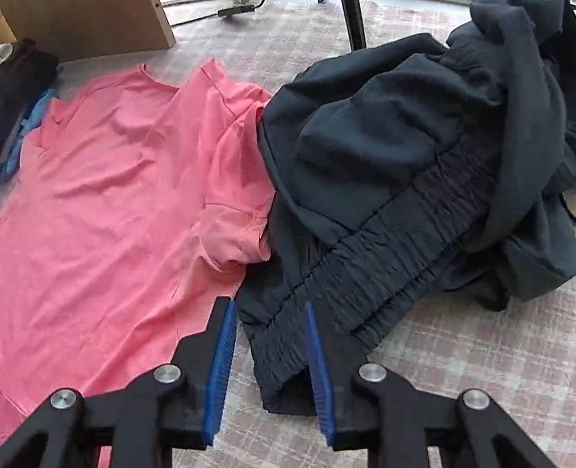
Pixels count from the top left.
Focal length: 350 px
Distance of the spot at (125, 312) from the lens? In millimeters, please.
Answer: Approximately 301mm.
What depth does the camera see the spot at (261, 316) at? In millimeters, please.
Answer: 249mm, roughly.
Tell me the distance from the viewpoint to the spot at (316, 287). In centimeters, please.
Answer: It's roughly 22cm from the lens.
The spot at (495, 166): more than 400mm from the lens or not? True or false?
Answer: False.
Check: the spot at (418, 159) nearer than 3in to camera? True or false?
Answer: False.
